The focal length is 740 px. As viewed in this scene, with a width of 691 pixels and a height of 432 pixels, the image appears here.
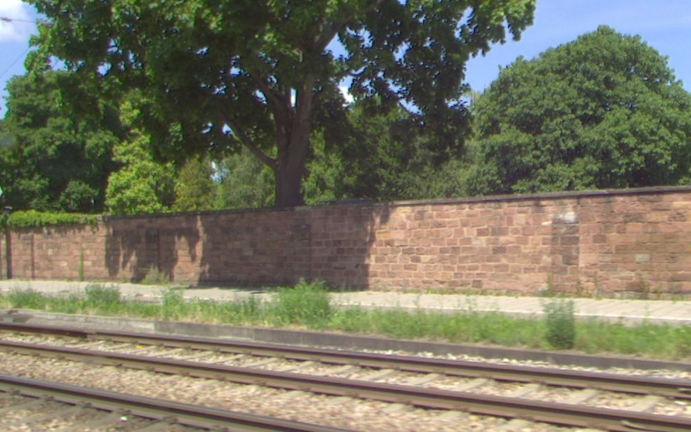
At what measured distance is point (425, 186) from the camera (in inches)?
3004

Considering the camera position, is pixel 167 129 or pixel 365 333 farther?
pixel 167 129

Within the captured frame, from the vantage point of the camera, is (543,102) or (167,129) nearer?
(167,129)

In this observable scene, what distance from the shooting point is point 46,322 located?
50.5 ft

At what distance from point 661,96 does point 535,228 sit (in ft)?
152

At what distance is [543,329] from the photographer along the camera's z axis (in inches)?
365

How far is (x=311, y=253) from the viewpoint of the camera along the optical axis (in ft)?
62.7

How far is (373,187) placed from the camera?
22.0 m

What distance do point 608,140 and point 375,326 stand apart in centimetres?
4366

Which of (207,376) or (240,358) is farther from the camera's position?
(240,358)

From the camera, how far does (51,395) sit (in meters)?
7.92

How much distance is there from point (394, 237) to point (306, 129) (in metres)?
4.34

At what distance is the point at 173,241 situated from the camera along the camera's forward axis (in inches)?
900

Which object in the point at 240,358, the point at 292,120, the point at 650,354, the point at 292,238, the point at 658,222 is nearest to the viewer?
the point at 650,354

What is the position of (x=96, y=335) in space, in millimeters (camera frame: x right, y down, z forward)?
(-4029, 1905, 13025)

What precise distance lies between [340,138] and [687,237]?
10431 millimetres

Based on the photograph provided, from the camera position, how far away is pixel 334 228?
18.7 metres

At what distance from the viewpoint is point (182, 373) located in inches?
354

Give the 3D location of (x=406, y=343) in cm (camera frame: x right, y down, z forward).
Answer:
(81, 163, 985)

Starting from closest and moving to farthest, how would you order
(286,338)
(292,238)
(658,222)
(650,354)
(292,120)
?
(650,354) → (286,338) → (658,222) → (292,238) → (292,120)

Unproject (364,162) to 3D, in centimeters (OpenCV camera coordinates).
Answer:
(59, -148, 2200)

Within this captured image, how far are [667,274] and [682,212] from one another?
3.79 ft

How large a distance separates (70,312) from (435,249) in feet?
24.4
